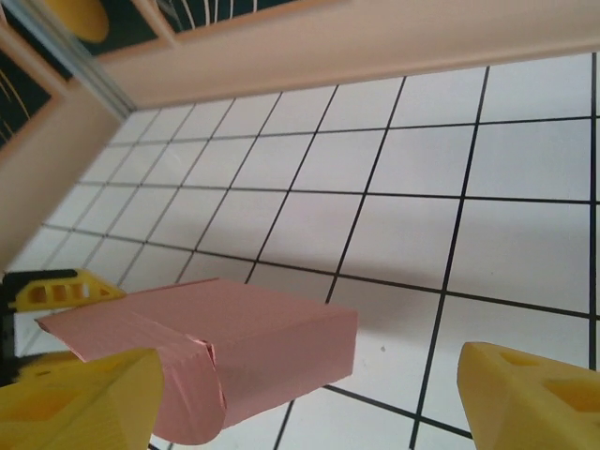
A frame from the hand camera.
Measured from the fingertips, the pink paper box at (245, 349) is 8.3cm away.
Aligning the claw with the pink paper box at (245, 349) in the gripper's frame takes 2.7cm to the left and 5.2cm down.
